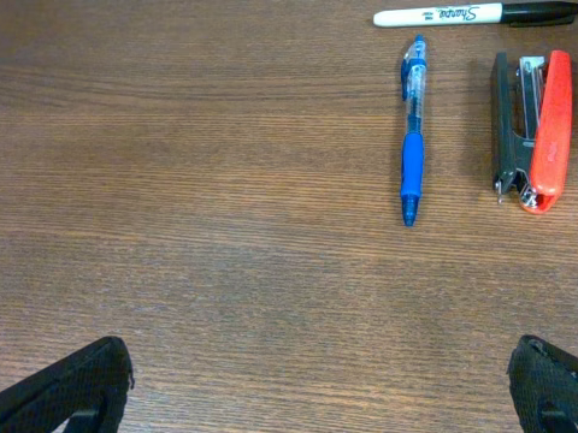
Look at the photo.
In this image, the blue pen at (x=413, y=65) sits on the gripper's right.
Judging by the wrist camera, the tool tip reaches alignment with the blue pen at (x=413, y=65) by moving up.
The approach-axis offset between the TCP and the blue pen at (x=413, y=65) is 20 centimetres.
